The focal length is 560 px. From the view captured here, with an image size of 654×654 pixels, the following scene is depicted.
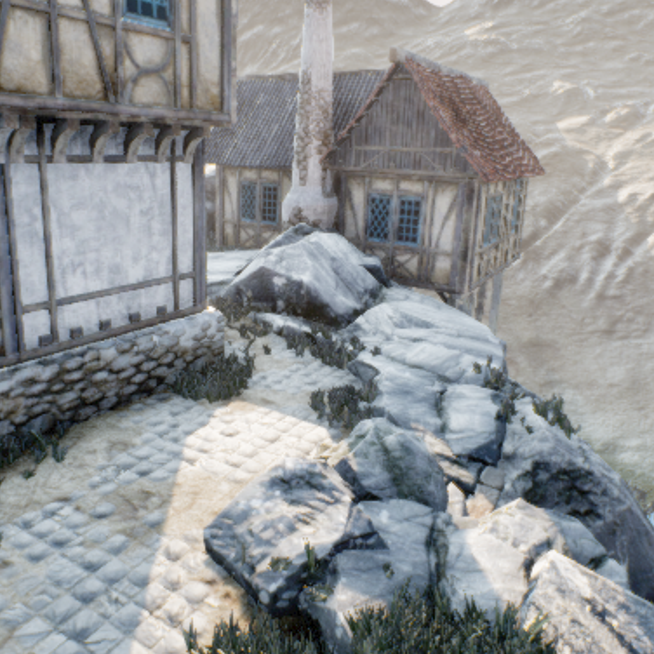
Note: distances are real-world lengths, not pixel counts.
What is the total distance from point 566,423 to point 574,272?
1331 inches

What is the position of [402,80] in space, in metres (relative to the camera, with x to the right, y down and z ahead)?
(1.94, -6.40, 13.93)

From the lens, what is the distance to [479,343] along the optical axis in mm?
10558

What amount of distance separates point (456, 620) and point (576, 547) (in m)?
1.59

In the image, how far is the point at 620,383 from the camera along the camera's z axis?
30675 millimetres

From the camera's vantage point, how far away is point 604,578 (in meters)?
4.95

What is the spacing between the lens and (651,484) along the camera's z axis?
24304mm

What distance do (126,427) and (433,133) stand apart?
10503mm

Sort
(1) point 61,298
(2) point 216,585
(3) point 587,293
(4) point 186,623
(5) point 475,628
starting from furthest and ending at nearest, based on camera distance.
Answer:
1. (3) point 587,293
2. (1) point 61,298
3. (2) point 216,585
4. (4) point 186,623
5. (5) point 475,628

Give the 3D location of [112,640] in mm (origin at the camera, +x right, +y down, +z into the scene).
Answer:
(-1647, 2361, 4416)

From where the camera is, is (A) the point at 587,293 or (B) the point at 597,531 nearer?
(B) the point at 597,531

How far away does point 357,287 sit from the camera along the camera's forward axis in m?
12.7

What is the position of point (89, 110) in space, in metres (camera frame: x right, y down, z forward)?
(-2.72, -2.49, 6.04)

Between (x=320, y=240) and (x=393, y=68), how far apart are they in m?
4.86

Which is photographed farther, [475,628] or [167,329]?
[167,329]

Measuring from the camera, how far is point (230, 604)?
4.82 m

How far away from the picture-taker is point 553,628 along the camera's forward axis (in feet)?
14.5

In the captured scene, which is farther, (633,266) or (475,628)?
(633,266)

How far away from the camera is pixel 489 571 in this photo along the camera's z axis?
16.4 feet

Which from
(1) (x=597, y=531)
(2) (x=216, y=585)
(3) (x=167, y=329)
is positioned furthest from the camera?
(3) (x=167, y=329)

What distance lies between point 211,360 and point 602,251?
122ft

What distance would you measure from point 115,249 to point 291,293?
190 inches

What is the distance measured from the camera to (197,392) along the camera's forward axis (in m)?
8.36
